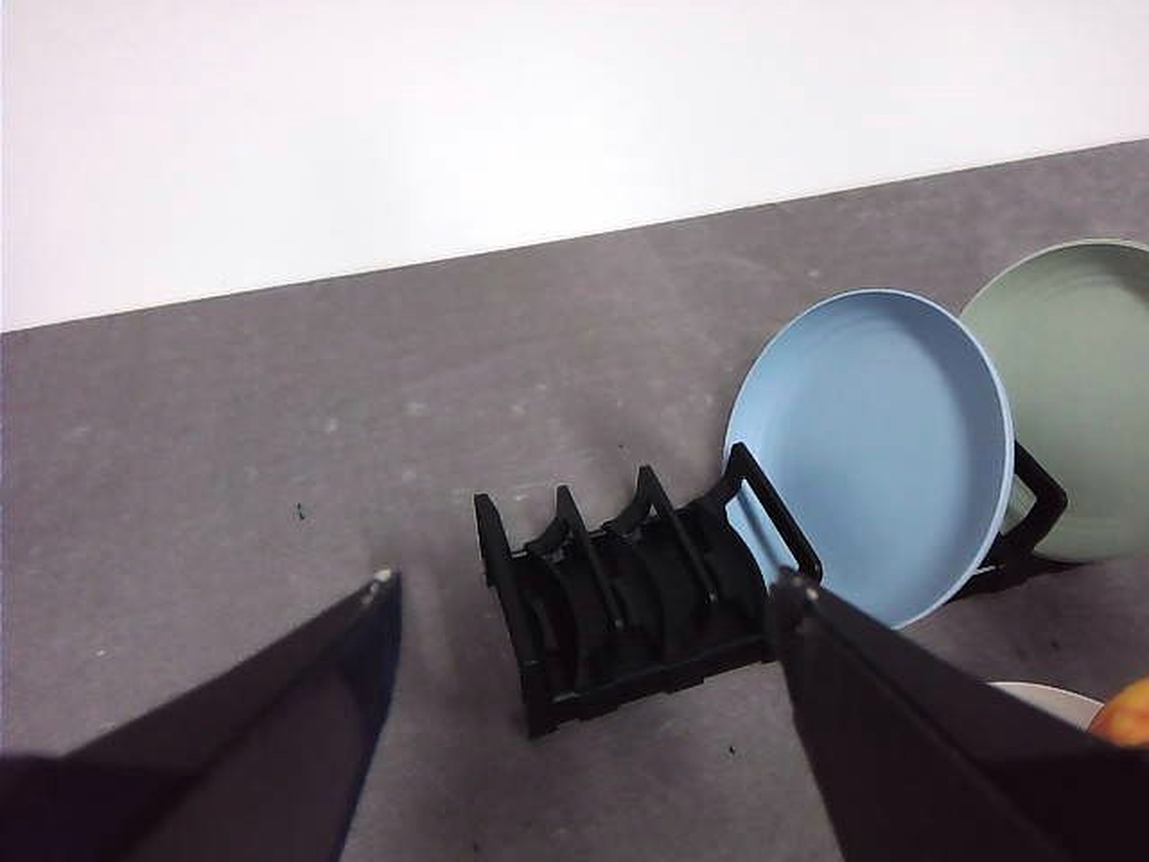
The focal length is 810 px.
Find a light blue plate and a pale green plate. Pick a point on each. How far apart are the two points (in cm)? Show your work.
Light blue plate: pixel (871, 412), depth ≈ 50.0 cm
Pale green plate: pixel (1060, 322), depth ≈ 54.1 cm
Difference in the image plane ≈ 15.0 cm
Depth difference = 54.1 - 50.0 = 4.1 cm
Straight-line distance = √(difference in the image plane² + depth difference²) = √(15.0² + 4.1²) = 15.6 cm
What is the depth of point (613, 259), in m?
0.817
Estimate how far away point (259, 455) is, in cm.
61.9
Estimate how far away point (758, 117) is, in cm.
82.5
